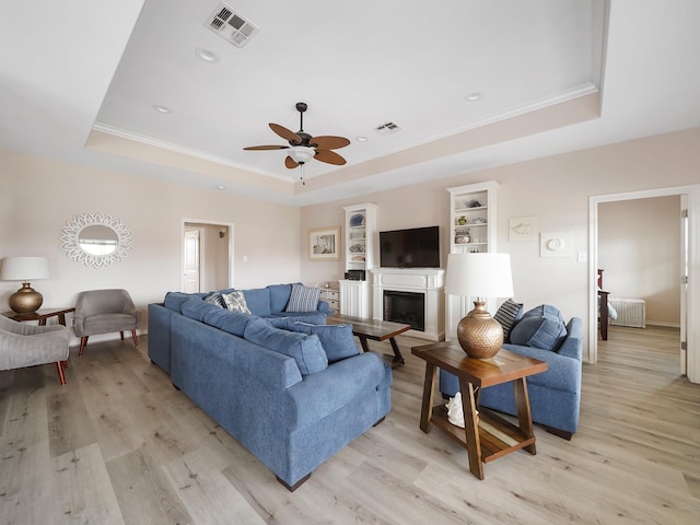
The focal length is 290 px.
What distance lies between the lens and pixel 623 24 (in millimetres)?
1682

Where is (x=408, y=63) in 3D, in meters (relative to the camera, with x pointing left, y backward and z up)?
(-0.50, -2.48, 1.70)

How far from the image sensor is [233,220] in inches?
227

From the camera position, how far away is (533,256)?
3.87 m

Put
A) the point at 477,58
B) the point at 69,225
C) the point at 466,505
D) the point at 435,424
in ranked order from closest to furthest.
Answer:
the point at 466,505, the point at 435,424, the point at 477,58, the point at 69,225

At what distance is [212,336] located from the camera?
212 cm

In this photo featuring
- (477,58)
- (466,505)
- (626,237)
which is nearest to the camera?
(466,505)

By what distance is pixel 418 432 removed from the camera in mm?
2064

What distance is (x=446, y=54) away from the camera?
2.36 meters

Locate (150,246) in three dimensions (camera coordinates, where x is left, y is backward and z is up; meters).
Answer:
(3.24, -4.70, 0.26)

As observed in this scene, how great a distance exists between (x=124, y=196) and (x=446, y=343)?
5018 millimetres

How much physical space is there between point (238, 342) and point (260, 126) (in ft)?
9.13

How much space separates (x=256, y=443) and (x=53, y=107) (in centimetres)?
329

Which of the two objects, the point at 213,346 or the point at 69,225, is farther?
the point at 69,225

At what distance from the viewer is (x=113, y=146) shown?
11.9 feet

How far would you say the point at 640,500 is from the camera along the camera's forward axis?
1.48 meters

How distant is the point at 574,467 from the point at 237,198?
19.6ft

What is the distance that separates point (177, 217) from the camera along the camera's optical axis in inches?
197

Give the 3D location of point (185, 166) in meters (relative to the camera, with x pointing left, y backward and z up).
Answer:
(2.43, -4.28, 1.41)

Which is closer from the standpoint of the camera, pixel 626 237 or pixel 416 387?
pixel 416 387

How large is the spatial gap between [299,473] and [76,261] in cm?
449

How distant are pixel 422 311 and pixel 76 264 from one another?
16.7 ft

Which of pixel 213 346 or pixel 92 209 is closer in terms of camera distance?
pixel 213 346
